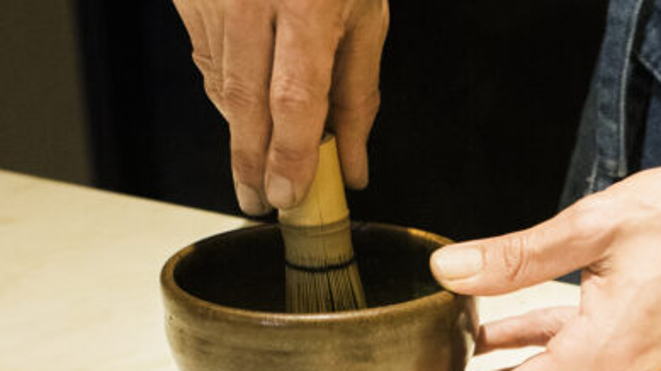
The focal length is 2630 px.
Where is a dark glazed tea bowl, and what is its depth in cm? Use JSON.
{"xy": [315, 354], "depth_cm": 99.4}
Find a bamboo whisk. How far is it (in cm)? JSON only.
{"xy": [320, 244], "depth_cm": 106.0}
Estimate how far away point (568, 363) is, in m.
1.026
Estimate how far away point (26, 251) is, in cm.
128.7
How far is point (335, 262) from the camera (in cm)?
106.4
